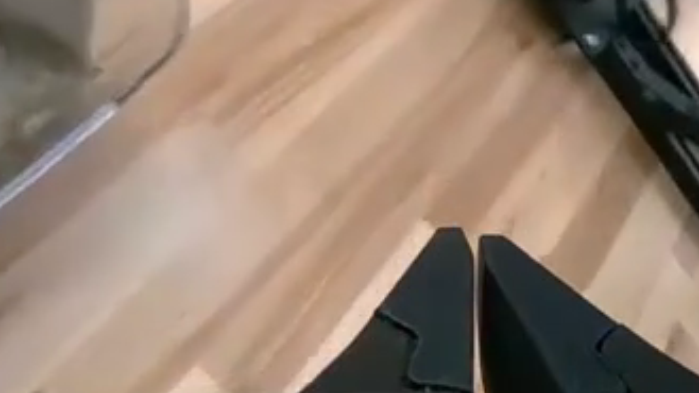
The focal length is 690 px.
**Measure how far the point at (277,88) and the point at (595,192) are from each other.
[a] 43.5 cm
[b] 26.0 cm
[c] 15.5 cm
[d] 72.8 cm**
b

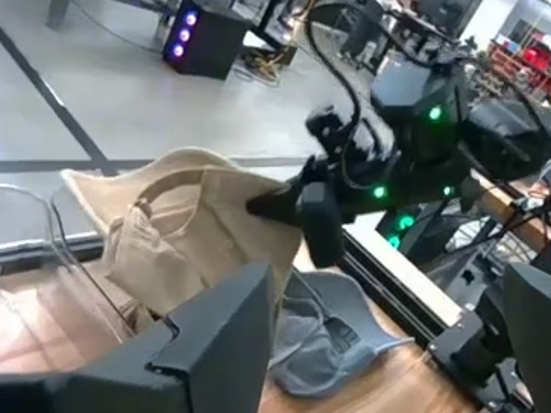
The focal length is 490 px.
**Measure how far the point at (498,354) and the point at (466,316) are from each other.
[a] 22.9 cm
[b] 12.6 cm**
b

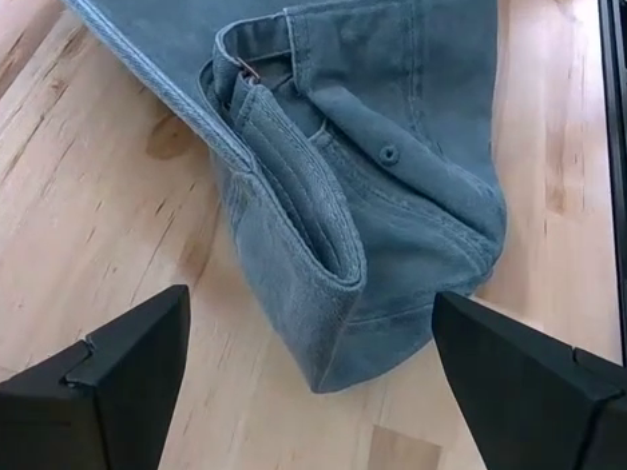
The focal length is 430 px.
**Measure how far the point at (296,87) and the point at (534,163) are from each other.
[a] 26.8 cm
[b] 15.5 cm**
b

